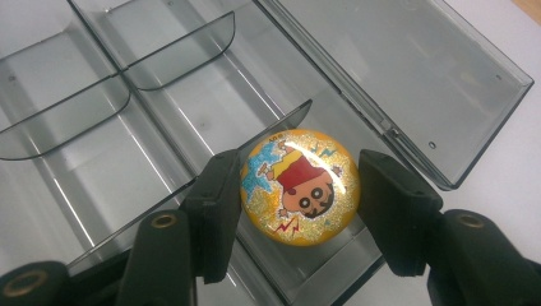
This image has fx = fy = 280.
<question>In terms of the image's left and right, which way does the round badge at column 299, row 175 go to reach the lid at column 433, row 86? Format: JSON</question>
<answer>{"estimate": "right"}</answer>
<question>The lid at column 433, row 86 stays put; to reach it, must the round badge at column 299, row 175 move farther from the camera or closer to it? Format: JSON</question>
<answer>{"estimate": "farther"}</answer>
<question>Is the round badge at column 299, row 175 too wide to be grasped by fingers that can open only to 1.5 cm? Format: JSON</question>
<answer>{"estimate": true}</answer>
<question>Vertical direction only, in the image: which way is the lid at column 433, row 86 from the round badge at column 299, row 175, up or down? Format: JSON</question>
<answer>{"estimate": "up"}</answer>
